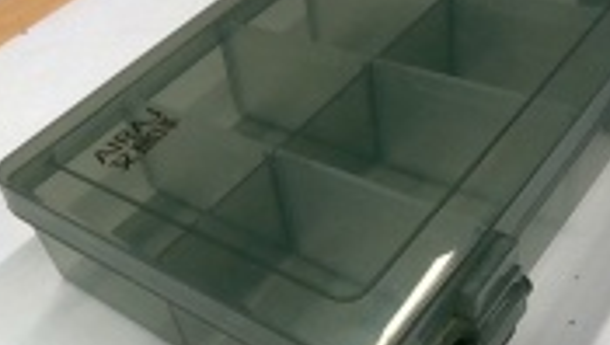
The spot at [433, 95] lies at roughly 228 millimeters from the camera.
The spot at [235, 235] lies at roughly 186 millimeters from the camera.
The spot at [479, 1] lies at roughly 259 millimeters from the camera.
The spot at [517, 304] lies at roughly 177 millimeters from the camera.
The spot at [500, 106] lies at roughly 215 millimeters from the camera.
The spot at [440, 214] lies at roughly 178 millimeters from the camera.
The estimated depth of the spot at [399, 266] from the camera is 167 millimeters.
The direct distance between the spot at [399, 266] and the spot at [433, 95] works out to 76 millimeters.
